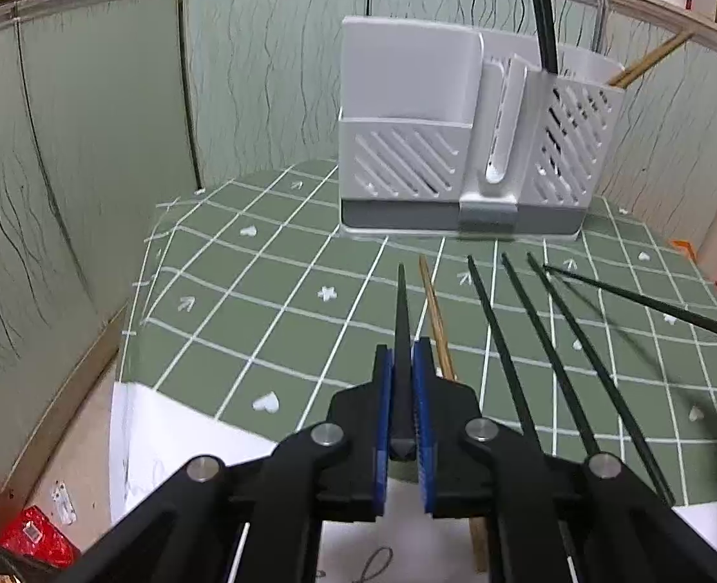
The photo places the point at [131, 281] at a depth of 82 centimeters.
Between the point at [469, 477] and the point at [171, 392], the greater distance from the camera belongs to the point at [171, 392].
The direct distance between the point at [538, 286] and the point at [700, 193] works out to 75 centimeters.
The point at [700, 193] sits 64 centimeters from the camera.
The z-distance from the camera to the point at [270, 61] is 74 centimeters.
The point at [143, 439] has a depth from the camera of 20 centimeters.
